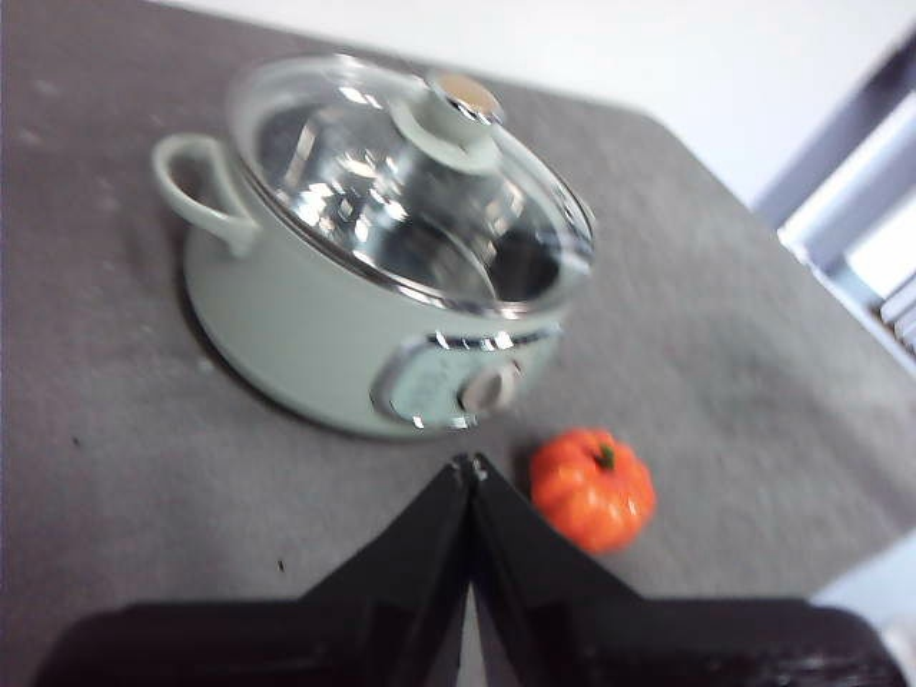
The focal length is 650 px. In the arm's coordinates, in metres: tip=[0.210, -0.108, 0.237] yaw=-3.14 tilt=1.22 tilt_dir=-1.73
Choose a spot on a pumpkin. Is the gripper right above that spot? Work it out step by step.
Pumpkin: at (593, 490)
Where the gripper would land: below the image
Gap right in the image: about 0.165 m
Gap up in the image: about 0.160 m
Image right, in the arm's axes = (cos(yaw), sin(yaw)) = (cos(-3.14), sin(-3.14)) = (-1.000, -0.002)
Image up, in the arm's axes = (-sin(yaw), cos(yaw)) = (0.002, -1.000)
Move = gap right * image right + gap up * image up = 0.165 * (-1.000, -0.002) + 0.160 * (0.002, -1.000) = (-0.165, -0.160) m
New position = tip + move = (0.210, -0.108) + (-0.165, -0.160) = (0.045, -0.268) m
Length of the move = sqrt((-0.165)^2 + (-0.160)^2) = 0.230 m
Lined up (within 0.02 m)? 0.230 >= 0.02, so no
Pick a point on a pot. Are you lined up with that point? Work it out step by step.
Pot: at (364, 272)
Where the gripper would land: below the image
Gap right in the image: about -0.016 m
Gap up in the image: about 0.176 m
Image right, in the arm's axes = (cos(yaw), sin(yaw)) = (cos(-3.14), sin(-3.14)) = (-1.000, -0.002)
Image up, in the arm's axes = (-sin(yaw), cos(yaw)) = (0.002, -1.000)
Move = gap right * image right + gap up * image up = -0.016 * (-1.000, -0.002) + 0.176 * (0.002, -1.000) = (0.016, -0.176) m
New position = tip + move = (0.210, -0.108) + (0.016, -0.176) = (0.226, -0.284) m
Length of the move = sqrt(0.016^2 + (-0.176)^2) = 0.177 m
Lined up (within 0.02 m)? 0.177 >= 0.02, so no
